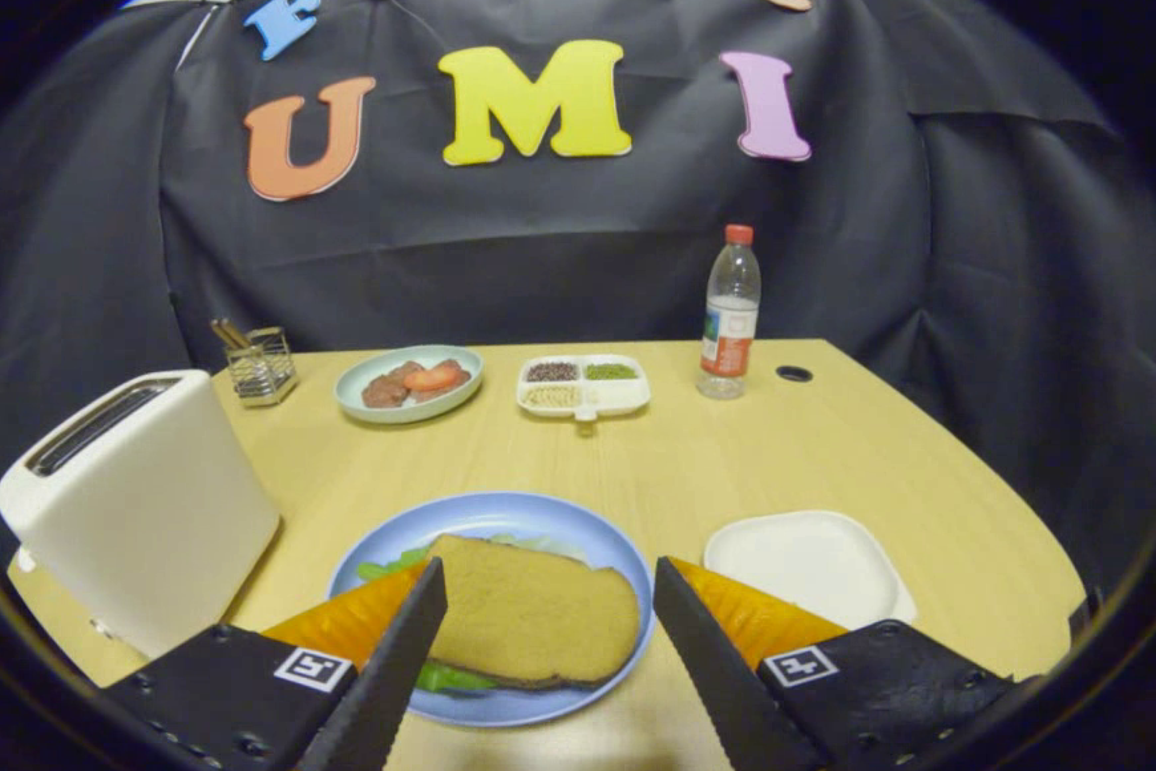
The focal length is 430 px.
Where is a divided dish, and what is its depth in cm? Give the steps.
Location: (582, 387)
Endpoints: (516, 389), (650, 389)
Span in pixels = 650 − 516 = 134 px
Real span ≈ 17.0 cm
Depth = focal length × real span ÷ span in pixels = 430 × 17.0 ÷ 134 = 54.6 cm
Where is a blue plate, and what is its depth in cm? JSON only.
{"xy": [497, 520], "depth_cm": 31.9}
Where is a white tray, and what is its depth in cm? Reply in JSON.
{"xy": [803, 560], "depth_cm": 25.8}
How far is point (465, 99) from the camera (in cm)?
64.7
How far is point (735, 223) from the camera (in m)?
0.770
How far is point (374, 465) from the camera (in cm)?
41.0
